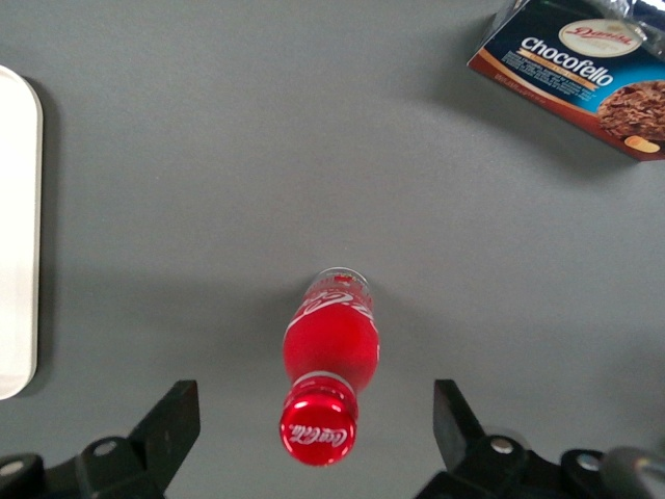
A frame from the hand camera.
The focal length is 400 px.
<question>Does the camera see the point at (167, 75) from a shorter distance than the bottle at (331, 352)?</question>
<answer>No</answer>
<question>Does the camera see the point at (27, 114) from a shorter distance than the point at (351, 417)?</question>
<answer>No</answer>
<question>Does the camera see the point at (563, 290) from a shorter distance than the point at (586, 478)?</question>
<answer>No</answer>
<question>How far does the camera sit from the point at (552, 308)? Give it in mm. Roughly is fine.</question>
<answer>~322 mm</answer>
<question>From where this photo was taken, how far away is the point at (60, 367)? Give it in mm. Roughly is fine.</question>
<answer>~334 mm</answer>
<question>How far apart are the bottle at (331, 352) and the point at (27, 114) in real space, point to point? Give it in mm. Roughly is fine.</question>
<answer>~304 mm</answer>
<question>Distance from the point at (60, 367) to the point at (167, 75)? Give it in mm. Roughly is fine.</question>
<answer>~256 mm</answer>
